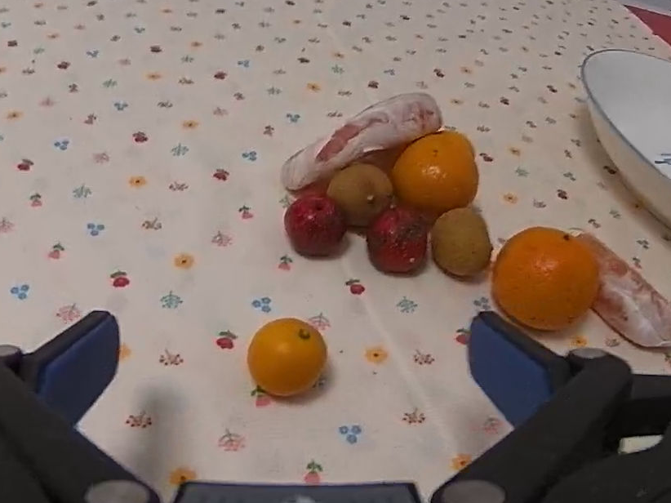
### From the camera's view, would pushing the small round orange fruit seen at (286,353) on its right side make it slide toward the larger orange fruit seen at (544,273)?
no

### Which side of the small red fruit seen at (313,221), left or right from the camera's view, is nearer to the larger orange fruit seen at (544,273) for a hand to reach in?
right

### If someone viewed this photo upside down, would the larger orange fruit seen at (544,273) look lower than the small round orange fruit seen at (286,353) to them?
yes

